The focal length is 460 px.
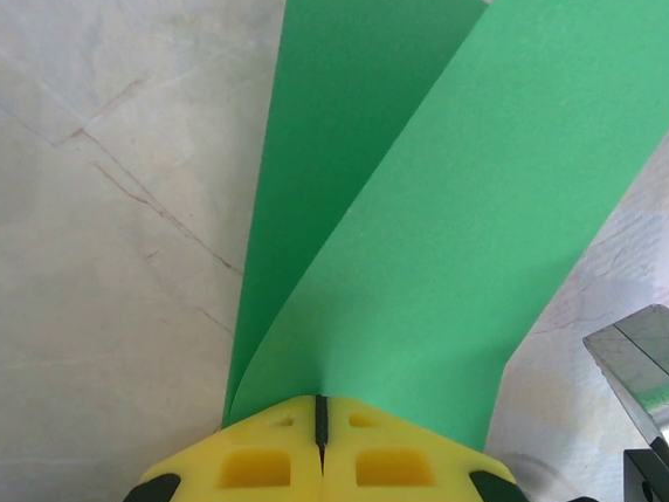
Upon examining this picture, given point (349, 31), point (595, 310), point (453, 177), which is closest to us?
point (349, 31)

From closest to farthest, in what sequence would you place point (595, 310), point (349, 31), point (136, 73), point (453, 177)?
point (136, 73)
point (349, 31)
point (453, 177)
point (595, 310)

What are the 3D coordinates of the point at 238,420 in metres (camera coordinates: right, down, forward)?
(-0.017, 0.031, 0.082)

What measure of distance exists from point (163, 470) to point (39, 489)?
17 mm

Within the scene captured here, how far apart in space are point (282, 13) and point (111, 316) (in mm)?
55

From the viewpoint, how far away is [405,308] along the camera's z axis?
0.107 metres

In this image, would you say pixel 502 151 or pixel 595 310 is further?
pixel 595 310

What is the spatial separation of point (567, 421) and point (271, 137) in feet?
0.639

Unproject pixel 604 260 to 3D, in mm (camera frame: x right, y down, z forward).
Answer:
(116, 4, 200)

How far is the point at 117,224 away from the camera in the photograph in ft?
0.207

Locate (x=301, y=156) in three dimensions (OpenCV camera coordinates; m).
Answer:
(-0.006, -0.017, 0.081)

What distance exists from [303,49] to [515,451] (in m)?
0.159

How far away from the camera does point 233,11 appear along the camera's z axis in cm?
6.9

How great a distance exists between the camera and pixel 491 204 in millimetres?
120

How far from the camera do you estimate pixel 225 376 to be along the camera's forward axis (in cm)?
7.9

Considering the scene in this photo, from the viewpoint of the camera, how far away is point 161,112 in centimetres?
6.4

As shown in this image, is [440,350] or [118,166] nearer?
[118,166]

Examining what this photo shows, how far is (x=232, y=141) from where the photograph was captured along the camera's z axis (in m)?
0.073

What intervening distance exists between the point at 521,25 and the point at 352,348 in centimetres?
8.3

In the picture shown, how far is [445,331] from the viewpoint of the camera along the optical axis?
4.75 inches

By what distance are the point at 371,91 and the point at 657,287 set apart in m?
0.261

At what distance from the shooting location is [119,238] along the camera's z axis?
0.063 meters

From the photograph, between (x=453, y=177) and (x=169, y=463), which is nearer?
(x=169, y=463)
